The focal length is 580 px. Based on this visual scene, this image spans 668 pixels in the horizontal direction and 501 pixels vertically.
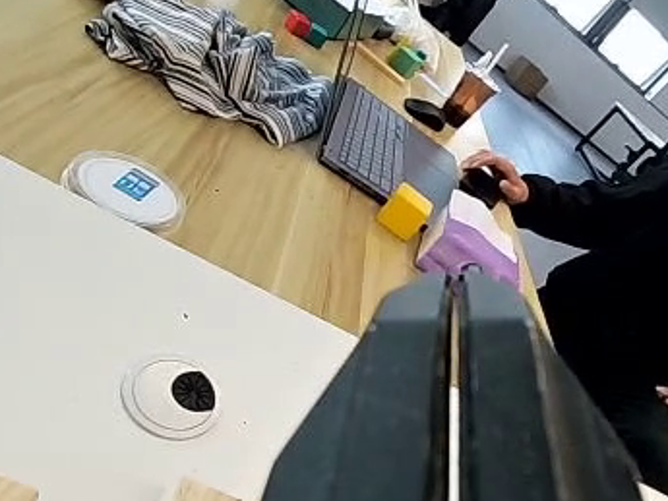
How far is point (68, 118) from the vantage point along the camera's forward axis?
0.46 meters

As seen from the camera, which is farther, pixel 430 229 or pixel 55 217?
pixel 430 229

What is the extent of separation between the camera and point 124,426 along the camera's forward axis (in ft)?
1.04

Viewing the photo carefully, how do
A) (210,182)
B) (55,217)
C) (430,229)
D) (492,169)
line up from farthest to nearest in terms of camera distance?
(492,169) > (430,229) > (210,182) > (55,217)

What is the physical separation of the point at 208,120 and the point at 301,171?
98mm

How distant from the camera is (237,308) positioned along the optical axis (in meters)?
0.41

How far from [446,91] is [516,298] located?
1.06 m

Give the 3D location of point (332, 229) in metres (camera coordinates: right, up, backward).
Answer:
(-0.001, 0.020, -0.566)

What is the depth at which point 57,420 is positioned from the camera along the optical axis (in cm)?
30.2

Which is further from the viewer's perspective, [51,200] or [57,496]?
[51,200]

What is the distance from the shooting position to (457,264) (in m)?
0.62

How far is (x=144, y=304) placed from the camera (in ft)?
1.21

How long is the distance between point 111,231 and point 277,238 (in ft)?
0.48

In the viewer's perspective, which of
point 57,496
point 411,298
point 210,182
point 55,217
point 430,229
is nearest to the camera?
point 411,298

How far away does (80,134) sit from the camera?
0.46 metres

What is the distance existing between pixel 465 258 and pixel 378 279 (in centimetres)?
11.7

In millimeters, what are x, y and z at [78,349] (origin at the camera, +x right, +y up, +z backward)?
(-127, -50, -331)

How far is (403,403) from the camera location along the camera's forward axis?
0.07 m

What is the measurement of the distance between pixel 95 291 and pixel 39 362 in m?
0.05

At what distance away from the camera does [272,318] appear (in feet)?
1.38

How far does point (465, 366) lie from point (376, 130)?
705mm

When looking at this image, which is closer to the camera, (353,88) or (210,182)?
(210,182)

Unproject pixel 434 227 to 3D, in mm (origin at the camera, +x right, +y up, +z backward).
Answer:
(114, 26, -650)
